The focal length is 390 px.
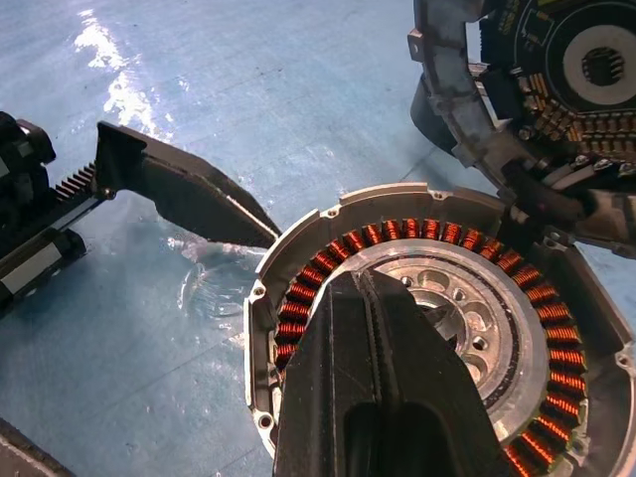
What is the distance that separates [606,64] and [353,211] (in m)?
0.072

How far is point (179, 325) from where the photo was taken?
5.50 inches

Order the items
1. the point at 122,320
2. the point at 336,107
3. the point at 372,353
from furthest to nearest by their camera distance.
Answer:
the point at 336,107 > the point at 122,320 > the point at 372,353

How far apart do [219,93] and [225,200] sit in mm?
119

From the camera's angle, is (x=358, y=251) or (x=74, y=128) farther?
(x=74, y=128)

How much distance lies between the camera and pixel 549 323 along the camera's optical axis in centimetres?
10.2

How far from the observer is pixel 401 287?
0.286 ft

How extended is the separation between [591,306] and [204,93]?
0.204 meters

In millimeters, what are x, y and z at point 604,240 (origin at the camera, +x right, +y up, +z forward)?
(72, -1, 95)

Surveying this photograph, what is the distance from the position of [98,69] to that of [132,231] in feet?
0.450

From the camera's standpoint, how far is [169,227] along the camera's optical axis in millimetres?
165

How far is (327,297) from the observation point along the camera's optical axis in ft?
0.274

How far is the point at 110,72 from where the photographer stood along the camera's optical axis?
236 mm

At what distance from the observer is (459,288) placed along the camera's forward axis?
0.357ft

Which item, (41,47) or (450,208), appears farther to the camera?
(41,47)

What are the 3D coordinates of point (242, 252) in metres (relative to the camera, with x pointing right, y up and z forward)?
(-0.028, -0.006, 0.156)

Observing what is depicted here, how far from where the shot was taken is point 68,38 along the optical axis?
0.262 m

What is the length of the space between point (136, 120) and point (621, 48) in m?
0.206

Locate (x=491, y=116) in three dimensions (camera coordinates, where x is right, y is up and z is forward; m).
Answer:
(0.048, 0.033, 0.105)

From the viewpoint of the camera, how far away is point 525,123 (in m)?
0.098

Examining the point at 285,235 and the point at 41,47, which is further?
the point at 41,47

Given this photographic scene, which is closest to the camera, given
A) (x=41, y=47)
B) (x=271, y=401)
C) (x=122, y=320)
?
(x=271, y=401)
